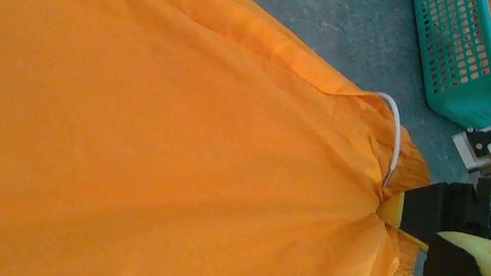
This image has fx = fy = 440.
Q: If you cut the photo in half but wanted to keep the part of the orange cloth located at (75,104), which half would you throw away, left or right?
A: right
Q: Would turning the camera right swing it away from or toward the white drawstring located at (398,129)?
A: toward
Q: Suppose a robot drags the white drawstring located at (398,129) a little to the right. Relative to the image, is that away from the centre or toward the centre?
A: away from the centre
